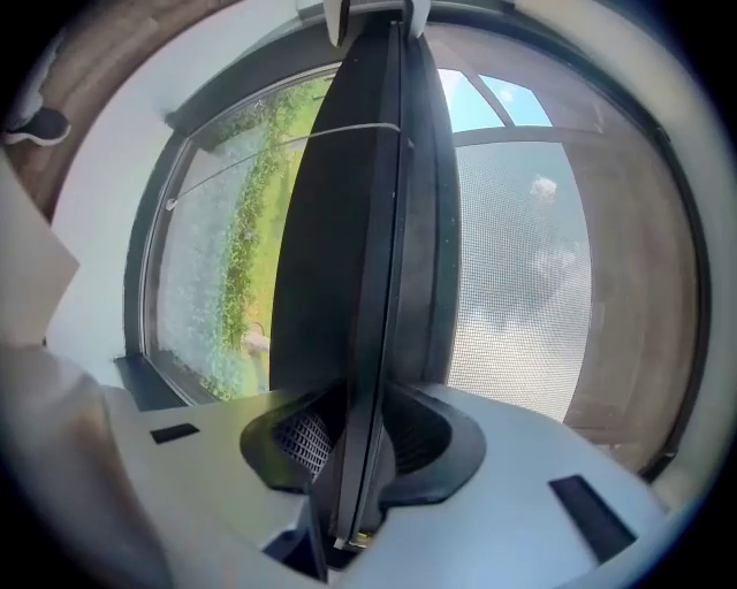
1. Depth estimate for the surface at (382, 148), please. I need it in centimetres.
Somewhere near 10.5 cm.
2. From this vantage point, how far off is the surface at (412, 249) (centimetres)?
10.7 cm or so.
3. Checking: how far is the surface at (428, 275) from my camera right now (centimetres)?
Depth: 10.6 cm.
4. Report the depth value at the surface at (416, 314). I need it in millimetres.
Approximately 105 mm.
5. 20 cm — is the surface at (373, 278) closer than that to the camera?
Yes
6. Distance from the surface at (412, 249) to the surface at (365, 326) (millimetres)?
My estimate is 56 mm.
